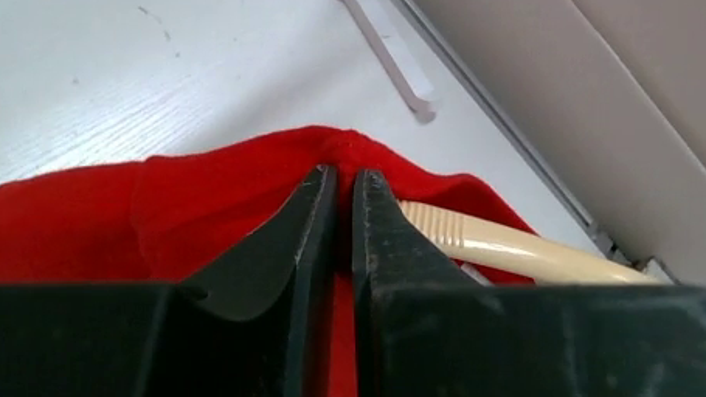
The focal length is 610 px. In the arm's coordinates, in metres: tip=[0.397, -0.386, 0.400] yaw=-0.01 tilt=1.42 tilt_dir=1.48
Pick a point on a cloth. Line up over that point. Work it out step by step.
Cloth: at (155, 219)
Spot straight below the gripper: (113, 361)
Gap right in the picture ≈ -0.036 m, after correcting for the viewing angle (in raw pixels, the point is right of the landing spot)
Gap up in the picture ≈ -0.003 m
Picture right, in the arm's axes = (cos(yaw), sin(yaw)) = (cos(-0.01), sin(-0.01)) = (1.000, -0.010)
Picture up, in the arm's axes = (-sin(yaw), cos(yaw)) = (0.010, 1.000)
Move = gap right × picture right + gap up × picture up = -0.036 × (1.000, -0.010) + (-0.003) × (0.010, 1.000) = (-0.036, -0.003) m
Target = tip + move = (0.397, -0.386) + (-0.036, -0.003) = (0.361, -0.389) m
Length of the move = √((-0.036)² + (-0.003)²) = 0.036 m
Lined up before the move (within 0.02 m)? 0.036 ≥ 0.02, so no
